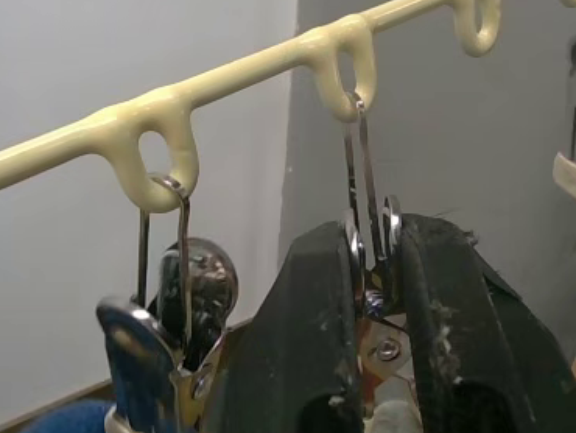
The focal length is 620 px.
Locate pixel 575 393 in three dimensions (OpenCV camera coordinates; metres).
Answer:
(0.031, 0.019, 0.064)

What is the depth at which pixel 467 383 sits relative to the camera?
0.06 metres

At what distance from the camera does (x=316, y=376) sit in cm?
6.8

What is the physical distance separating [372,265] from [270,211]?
0.98 metres

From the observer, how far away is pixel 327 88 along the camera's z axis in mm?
104

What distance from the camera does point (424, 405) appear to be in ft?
0.23

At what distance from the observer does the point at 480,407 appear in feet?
0.21

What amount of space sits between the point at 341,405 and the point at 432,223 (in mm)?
39

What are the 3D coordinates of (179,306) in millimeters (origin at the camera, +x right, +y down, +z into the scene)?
(-24, 20, 141)

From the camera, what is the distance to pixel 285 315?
0.258ft

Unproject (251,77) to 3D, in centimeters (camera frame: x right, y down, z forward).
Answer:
(-0.7, -2.8, 12.3)

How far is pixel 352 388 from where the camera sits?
0.07 m

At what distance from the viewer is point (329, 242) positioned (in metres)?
0.10

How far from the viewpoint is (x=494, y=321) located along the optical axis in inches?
2.82
